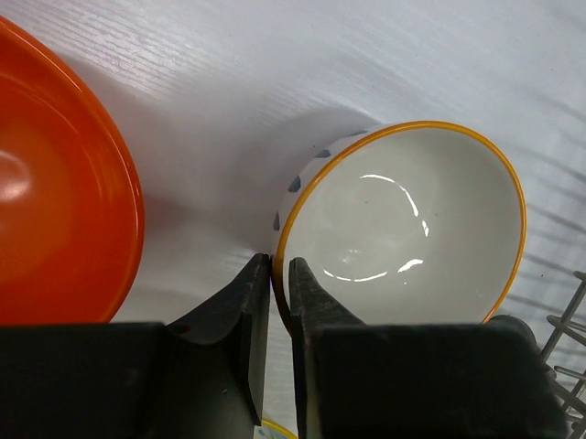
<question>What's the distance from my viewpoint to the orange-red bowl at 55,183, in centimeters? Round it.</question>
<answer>13</answer>
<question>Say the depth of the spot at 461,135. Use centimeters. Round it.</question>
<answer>15</answer>
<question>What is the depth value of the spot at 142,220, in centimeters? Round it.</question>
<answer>10</answer>
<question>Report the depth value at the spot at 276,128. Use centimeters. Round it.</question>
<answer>16</answer>
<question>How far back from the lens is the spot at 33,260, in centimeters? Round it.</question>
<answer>13</answer>
